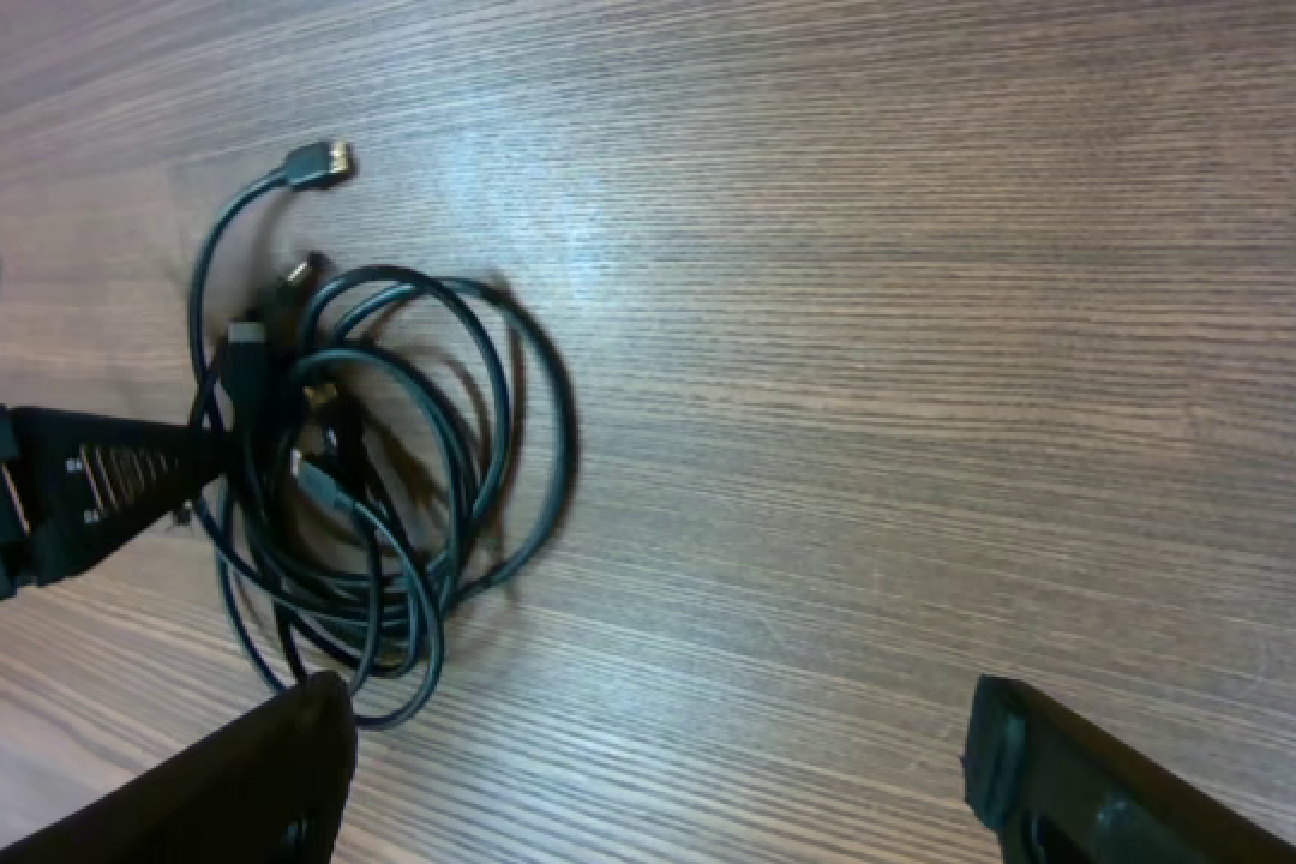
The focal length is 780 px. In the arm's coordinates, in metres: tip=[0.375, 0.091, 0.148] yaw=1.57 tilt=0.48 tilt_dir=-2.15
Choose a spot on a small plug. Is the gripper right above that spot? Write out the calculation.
Small plug: at (320, 164)
Where the gripper would land: (881, 462)
Error right in the image ≈ -0.224 m
Error up in the image ≈ 0.101 m
Image right, in the arm's axes = (cos(yaw), sin(yaw)) = (cos(1.57), sin(1.57)) = (0.001, 1.000)
Image up, in the arm's axes = (-sin(yaw), cos(yaw)) = (-1.000, 0.001)
Move = error right * image right + error up * image up = -0.224 * (0.001, 1.000) + 0.101 * (-1.000, 0.001) = (-0.101, -0.224) m
Target = tip + move = (0.375, 0.091) + (-0.101, -0.224) = (0.274, -0.133) m
Length of the move = sqrt((-0.101)^2 + (-0.224)^2) = 0.246 m
Lined up (within 0.02 m)? 0.246 >= 0.02, so no
